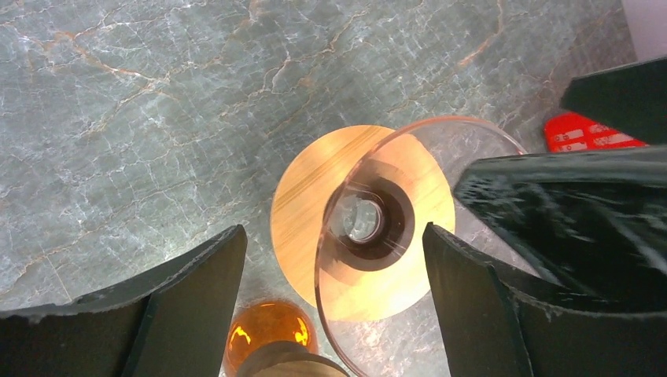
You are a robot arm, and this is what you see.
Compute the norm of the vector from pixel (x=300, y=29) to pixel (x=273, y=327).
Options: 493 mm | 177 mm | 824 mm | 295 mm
295 mm
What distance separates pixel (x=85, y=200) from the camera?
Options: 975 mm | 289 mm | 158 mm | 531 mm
289 mm
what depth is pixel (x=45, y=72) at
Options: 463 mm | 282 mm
282 mm
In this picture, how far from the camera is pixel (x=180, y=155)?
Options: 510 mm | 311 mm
311 mm
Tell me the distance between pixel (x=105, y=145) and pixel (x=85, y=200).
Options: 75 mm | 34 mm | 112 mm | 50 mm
50 mm
